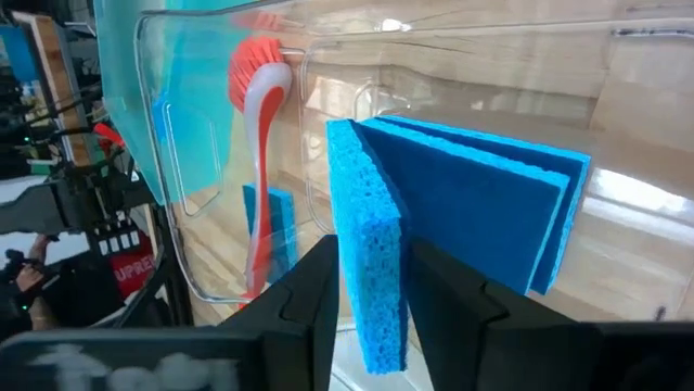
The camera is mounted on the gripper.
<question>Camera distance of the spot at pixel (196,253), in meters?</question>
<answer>0.550</answer>
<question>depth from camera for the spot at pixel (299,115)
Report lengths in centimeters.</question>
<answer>27.5</answer>
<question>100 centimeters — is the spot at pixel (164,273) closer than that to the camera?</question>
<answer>Yes.</answer>
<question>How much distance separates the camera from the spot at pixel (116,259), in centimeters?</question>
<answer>164.1</answer>
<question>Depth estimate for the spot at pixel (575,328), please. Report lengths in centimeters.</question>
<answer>4.1</answer>
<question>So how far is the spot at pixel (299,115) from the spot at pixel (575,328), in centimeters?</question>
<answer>25.3</answer>
